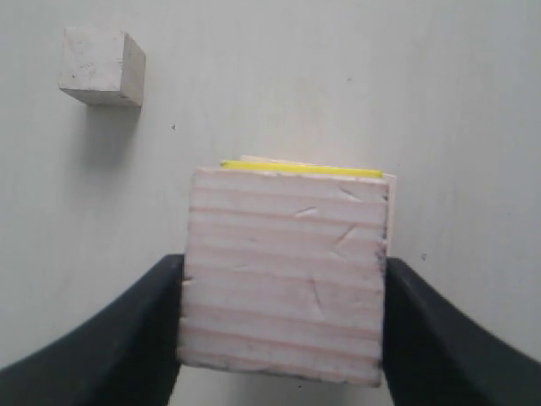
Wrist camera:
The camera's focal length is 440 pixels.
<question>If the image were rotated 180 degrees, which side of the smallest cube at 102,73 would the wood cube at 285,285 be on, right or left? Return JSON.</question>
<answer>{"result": "left"}</answer>
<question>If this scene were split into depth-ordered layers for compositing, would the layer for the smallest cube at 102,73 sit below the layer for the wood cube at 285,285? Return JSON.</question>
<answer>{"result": "yes"}</answer>
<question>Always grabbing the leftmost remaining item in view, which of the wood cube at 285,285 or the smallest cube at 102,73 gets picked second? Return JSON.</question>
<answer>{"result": "the wood cube"}</answer>
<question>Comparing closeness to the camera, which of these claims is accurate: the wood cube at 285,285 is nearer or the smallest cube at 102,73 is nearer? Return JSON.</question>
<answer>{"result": "the wood cube is nearer"}</answer>
